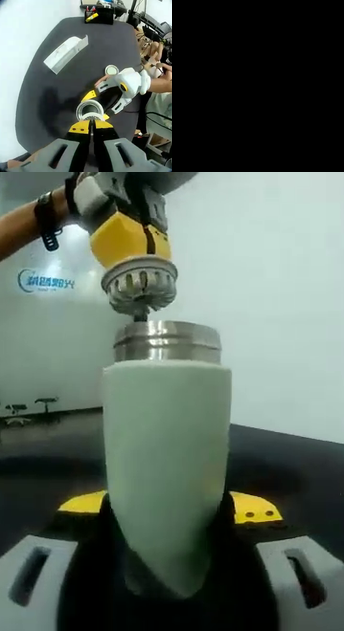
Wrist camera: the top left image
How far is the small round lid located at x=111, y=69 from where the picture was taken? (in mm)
315 mm
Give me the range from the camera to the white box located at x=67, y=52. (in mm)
310 mm
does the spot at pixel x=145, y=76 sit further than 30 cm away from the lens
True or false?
False
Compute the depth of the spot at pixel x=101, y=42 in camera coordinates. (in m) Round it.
0.38 m
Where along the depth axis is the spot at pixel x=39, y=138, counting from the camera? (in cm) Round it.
28 cm
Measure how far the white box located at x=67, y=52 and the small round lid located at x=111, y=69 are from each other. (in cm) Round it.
21 cm
